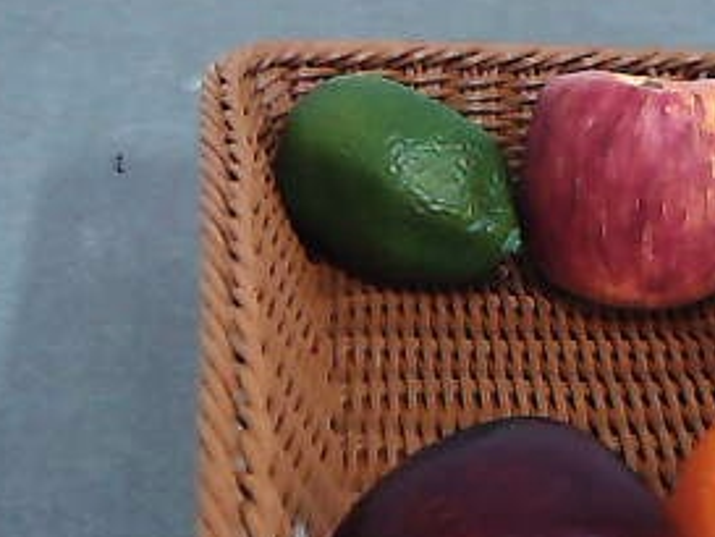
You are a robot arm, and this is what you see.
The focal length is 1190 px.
| the surface at (147, 428) z distance from camera (m) | 0.329 |
| the surface at (158, 530) z distance from camera (m) | 0.295 |
| depth to the surface at (485, 58) (m) | 0.411 |
